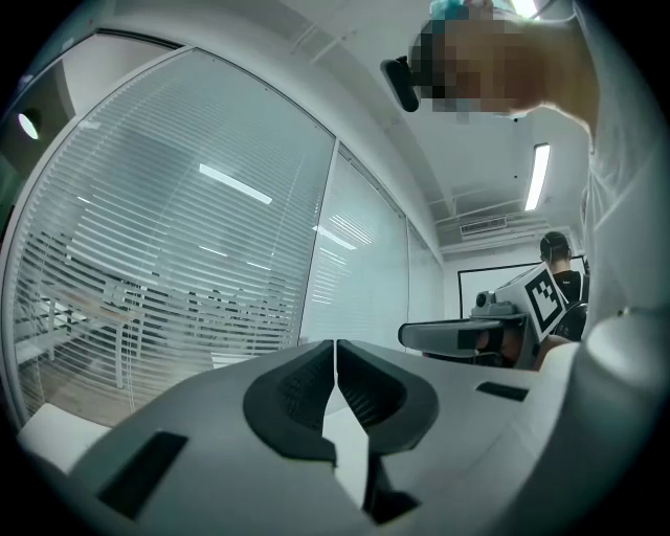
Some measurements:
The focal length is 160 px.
which is deeper pixel (202, 268) or pixel (425, 226)
[a] pixel (425, 226) [b] pixel (202, 268)
a
How much extra distance from the camera does pixel (444, 246) have compared with pixel (303, 217)?
[a] 2255 mm [b] 4322 mm
a
Is the camera more than 170 mm away from pixel (236, 164)?
[a] Yes [b] No
a
Can you tell how far pixel (324, 333) is from the camera?
[a] 979 mm [b] 619 mm
b
So how far away from us is pixel (258, 210) in this picture?
[a] 211 mm [b] 476 mm [c] 317 mm [d] 717 mm
b
